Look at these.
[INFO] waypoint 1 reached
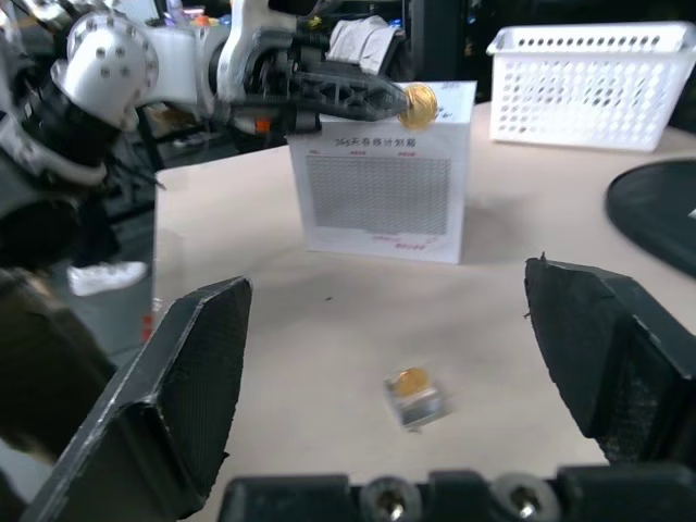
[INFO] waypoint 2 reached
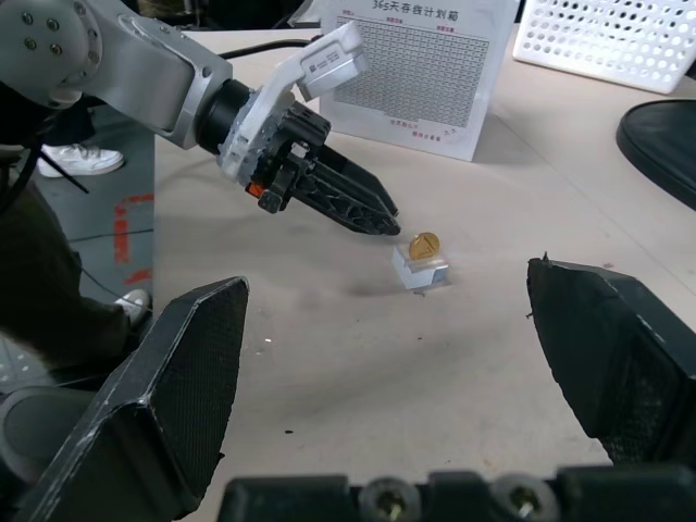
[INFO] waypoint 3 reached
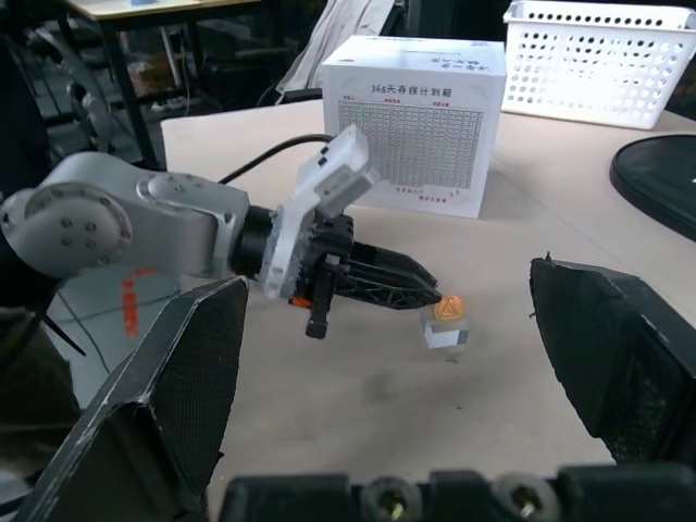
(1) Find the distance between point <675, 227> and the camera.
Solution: Close to 16.1 inches.
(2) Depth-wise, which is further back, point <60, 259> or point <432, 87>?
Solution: Point <432, 87> is farther.
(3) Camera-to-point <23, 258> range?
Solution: Point <23, 258> sits about 9.2 inches away.
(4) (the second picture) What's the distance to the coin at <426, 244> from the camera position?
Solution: Its depth is about 11.3 inches.
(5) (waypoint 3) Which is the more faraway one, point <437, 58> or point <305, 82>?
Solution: The farther one is point <305, 82>.
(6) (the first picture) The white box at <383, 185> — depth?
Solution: The depth is 15.6 inches.
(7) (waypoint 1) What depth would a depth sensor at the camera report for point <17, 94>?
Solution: That's 11.0 inches.
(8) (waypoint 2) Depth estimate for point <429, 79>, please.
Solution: Maybe 15.0 inches.
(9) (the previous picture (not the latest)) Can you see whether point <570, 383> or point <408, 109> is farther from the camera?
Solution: I'd go with point <408, 109>.
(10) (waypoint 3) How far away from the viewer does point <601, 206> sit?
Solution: Point <601, 206> sits about 17.9 inches away.
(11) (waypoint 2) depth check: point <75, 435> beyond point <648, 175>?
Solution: no
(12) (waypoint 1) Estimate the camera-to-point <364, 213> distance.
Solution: Around 16.5 inches.
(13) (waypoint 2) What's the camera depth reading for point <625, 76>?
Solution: The camera is 21.5 inches from point <625, 76>.
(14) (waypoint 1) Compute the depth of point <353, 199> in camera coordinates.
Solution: Approximately 16.4 inches.
